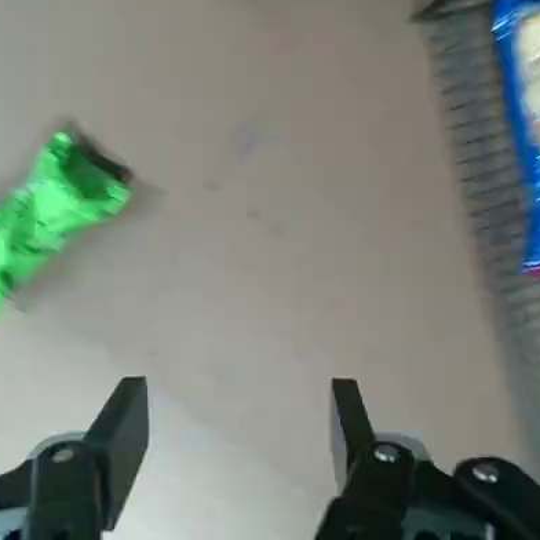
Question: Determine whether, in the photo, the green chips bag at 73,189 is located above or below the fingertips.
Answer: Above

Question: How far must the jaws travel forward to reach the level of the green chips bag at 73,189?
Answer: 7.0 inches

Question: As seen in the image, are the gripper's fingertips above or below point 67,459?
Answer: Above

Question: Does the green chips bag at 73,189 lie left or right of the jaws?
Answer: Left

